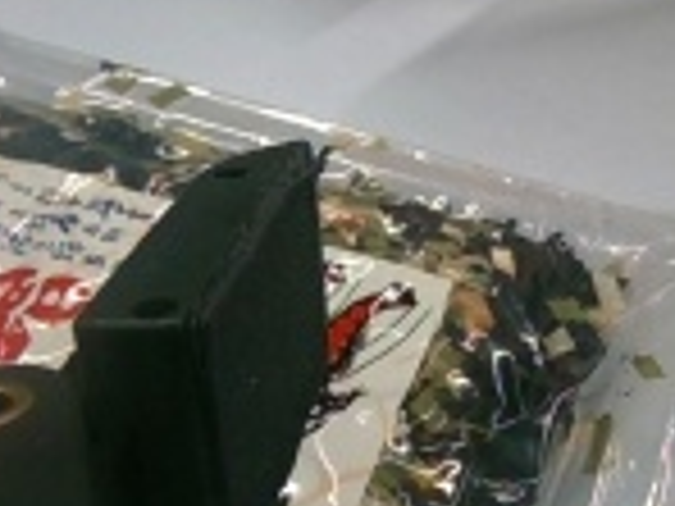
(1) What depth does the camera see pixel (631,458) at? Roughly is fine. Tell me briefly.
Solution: Around 17 centimetres.
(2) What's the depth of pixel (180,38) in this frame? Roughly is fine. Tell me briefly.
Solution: 28 centimetres from the camera.
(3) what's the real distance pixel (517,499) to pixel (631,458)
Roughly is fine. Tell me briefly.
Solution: 2 centimetres
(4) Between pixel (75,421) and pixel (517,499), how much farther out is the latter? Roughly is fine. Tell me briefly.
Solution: Looks like 10 centimetres.
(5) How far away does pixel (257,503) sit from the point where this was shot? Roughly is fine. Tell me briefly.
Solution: I'd estimate 9 centimetres.
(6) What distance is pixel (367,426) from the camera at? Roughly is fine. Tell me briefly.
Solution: I'd say 18 centimetres.
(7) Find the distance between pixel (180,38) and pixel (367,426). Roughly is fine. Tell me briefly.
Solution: Just about 14 centimetres.
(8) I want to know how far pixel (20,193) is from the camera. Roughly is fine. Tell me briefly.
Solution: That's 23 centimetres.
